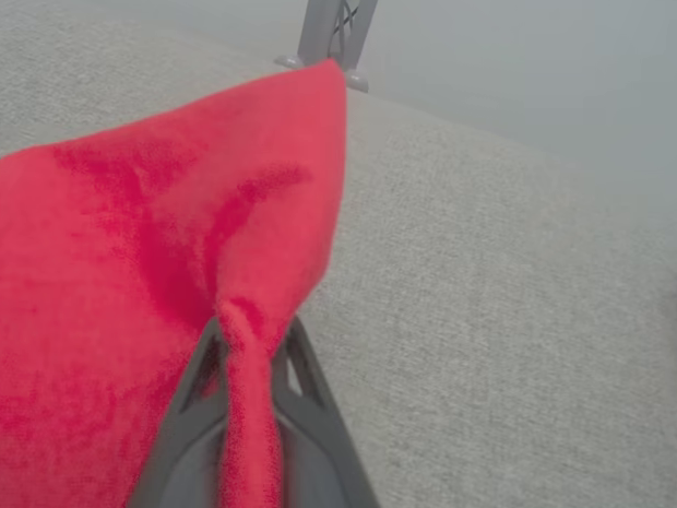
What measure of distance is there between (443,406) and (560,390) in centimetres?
5.0

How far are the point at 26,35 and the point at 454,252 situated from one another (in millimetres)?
268

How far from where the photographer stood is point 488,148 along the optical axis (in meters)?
0.34

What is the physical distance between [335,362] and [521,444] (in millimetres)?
66

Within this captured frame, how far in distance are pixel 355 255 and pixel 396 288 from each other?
2.2cm

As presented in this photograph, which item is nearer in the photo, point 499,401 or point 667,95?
point 499,401

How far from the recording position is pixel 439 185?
289mm

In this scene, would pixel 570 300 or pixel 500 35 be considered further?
pixel 500 35

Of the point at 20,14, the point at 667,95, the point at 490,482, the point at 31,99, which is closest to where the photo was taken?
the point at 490,482

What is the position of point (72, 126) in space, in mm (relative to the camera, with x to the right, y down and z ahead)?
(-125, -61, 236)

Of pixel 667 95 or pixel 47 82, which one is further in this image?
pixel 667 95

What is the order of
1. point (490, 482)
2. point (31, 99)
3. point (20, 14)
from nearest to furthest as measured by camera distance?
point (490, 482) → point (31, 99) → point (20, 14)

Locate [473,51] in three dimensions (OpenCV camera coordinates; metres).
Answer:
(0.139, -0.212, 0.586)

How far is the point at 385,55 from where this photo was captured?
2.009 ft

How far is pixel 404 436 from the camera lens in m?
0.18

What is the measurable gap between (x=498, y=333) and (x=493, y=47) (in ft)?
1.45

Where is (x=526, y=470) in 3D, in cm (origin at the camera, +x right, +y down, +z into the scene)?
(5.9, 6.9, 18.6)

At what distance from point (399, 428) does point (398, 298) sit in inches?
2.17

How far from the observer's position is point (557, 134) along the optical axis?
0.62 m

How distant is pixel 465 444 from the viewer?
18.5cm

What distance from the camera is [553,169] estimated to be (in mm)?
343

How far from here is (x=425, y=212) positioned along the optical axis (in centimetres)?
26.7

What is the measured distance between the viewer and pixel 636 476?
7.81 inches
